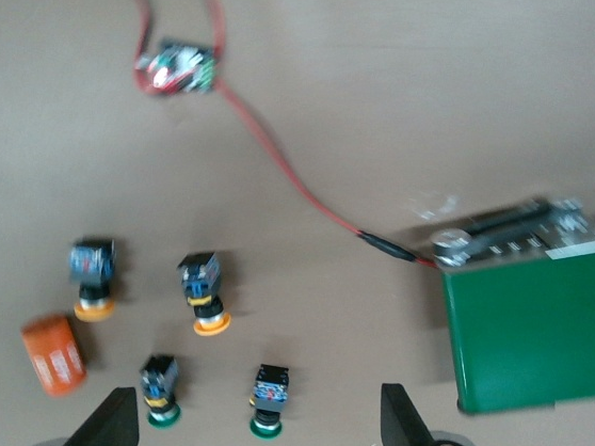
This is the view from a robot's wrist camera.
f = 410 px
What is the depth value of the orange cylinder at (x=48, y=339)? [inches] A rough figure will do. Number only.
17
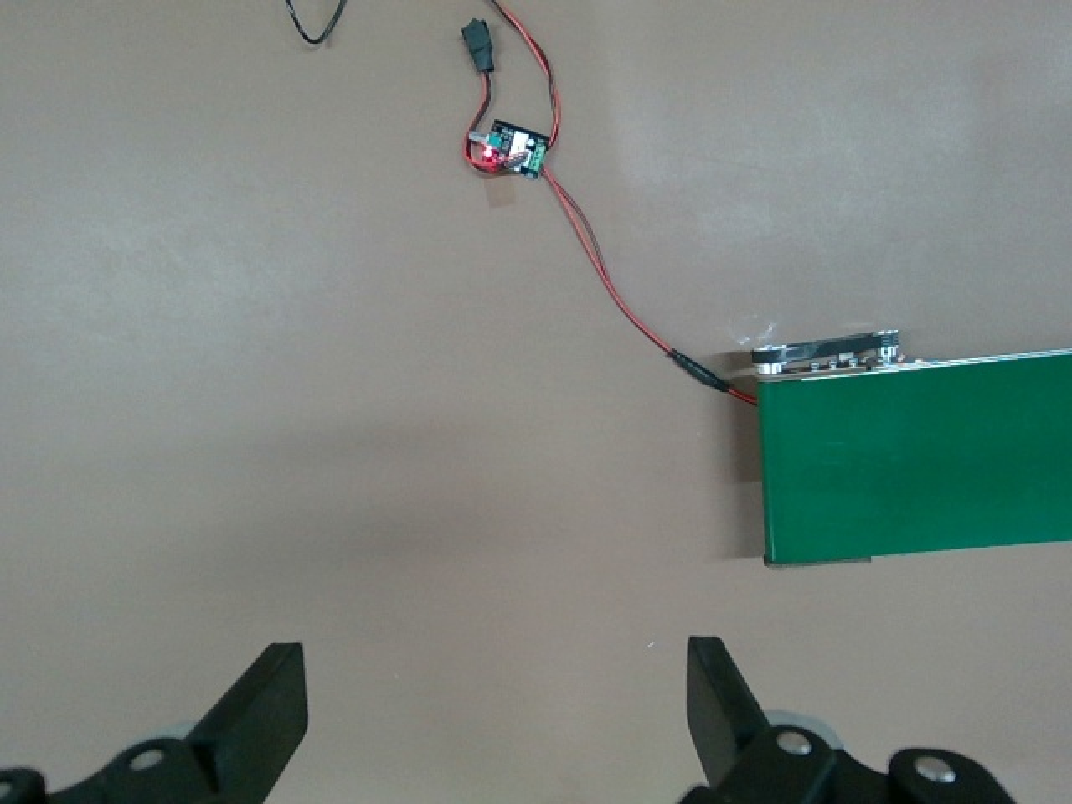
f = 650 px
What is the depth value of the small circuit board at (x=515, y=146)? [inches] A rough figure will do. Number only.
21
